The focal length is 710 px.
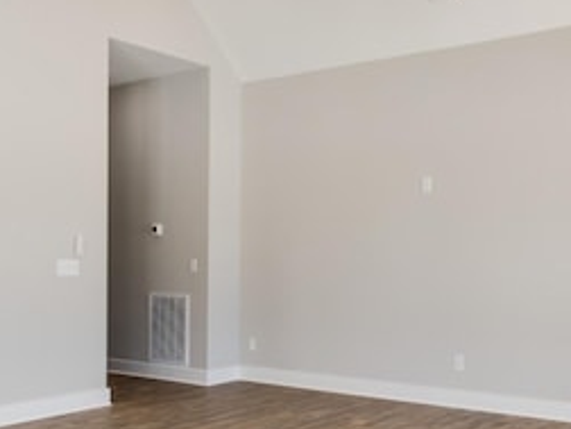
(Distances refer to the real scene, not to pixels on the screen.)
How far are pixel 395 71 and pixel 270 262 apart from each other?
2.26 metres

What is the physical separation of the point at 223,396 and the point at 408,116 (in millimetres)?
2982

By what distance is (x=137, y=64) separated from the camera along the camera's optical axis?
23.8 feet

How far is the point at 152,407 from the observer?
625cm

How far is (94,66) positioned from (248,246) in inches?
87.1

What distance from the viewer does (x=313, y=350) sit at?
683 centimetres

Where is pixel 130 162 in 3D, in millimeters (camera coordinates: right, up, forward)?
(-1554, 544, 7964)

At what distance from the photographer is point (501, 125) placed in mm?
5567

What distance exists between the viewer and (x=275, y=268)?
7.18 meters

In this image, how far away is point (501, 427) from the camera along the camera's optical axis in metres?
5.03

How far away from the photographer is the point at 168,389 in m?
7.03

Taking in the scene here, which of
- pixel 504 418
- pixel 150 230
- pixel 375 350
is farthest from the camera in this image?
pixel 150 230

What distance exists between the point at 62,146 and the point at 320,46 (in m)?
2.35

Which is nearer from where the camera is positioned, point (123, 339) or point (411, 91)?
point (411, 91)

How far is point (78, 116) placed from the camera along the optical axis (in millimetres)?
6247

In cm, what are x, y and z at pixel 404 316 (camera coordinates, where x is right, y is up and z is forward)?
(106, -90, 616)

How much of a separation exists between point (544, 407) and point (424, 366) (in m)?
1.12

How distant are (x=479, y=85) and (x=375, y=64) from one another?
1.11 meters

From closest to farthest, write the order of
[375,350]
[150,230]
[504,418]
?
1. [504,418]
2. [375,350]
3. [150,230]

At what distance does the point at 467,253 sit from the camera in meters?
5.75

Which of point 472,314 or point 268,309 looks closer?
point 472,314

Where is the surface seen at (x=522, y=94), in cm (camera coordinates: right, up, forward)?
(189, 96, 545)
